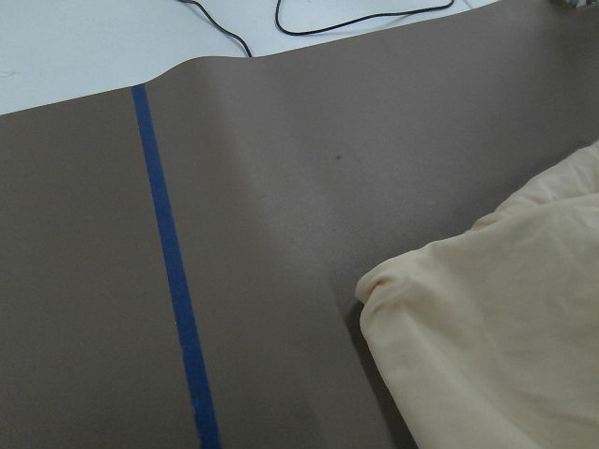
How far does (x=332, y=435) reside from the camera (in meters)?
0.208

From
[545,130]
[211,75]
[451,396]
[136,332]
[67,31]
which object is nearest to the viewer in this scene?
[451,396]

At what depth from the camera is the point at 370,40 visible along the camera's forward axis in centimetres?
35.9

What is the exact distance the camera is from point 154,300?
244mm

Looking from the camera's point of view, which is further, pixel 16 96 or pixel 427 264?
pixel 16 96

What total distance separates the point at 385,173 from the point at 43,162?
230 mm

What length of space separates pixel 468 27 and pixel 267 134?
0.666 feet

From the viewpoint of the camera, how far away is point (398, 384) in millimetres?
212

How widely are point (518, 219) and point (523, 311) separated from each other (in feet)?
0.155

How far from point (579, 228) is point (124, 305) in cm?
24.1

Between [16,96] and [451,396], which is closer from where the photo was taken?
[451,396]

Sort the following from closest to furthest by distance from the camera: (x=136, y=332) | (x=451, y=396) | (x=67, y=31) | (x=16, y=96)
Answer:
(x=451, y=396)
(x=136, y=332)
(x=16, y=96)
(x=67, y=31)

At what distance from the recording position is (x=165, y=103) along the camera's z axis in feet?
1.061

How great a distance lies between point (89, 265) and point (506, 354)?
0.237 m

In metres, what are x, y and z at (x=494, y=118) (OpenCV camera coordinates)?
(0.139, -0.076, 0.313)

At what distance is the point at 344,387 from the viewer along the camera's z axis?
0.220 metres

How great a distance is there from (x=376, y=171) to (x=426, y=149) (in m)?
0.041

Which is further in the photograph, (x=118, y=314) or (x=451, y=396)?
(x=118, y=314)

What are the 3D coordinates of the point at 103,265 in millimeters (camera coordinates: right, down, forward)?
(-114, 24, 255)

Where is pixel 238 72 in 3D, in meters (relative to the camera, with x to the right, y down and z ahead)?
(-0.047, -0.118, 0.339)

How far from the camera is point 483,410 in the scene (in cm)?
20.9

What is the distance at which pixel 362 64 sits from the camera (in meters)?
0.344

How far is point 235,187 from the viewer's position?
0.283 metres
